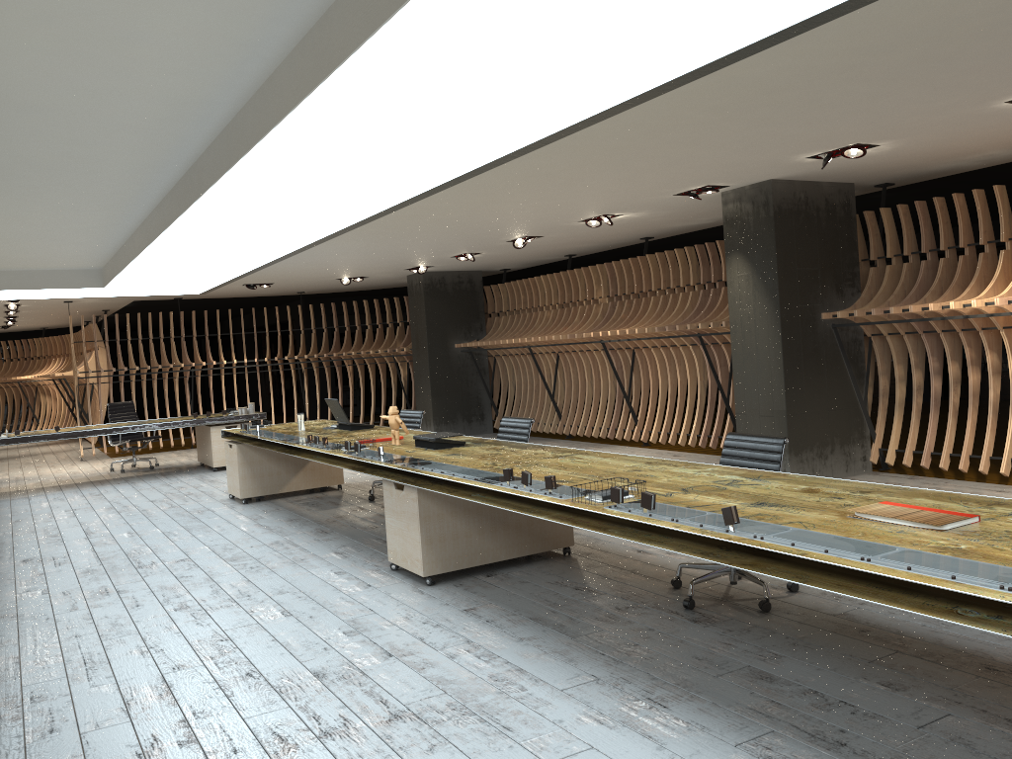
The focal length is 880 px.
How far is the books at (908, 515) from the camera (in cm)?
303.9
